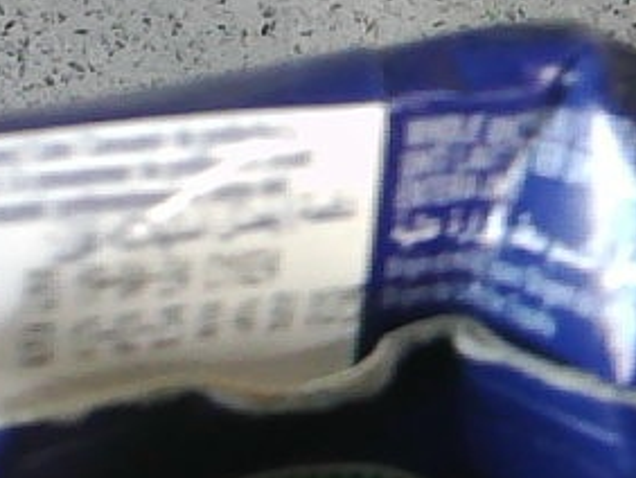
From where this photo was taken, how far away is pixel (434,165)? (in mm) The z-distance from the camera to pixel (434,165) is 87mm.
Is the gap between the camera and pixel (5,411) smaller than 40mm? No
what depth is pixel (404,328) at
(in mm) Looking through the camera, pixel (404,328) is about 93mm away.
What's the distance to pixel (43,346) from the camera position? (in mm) The picture puts pixel (43,346) at a depth of 86mm.
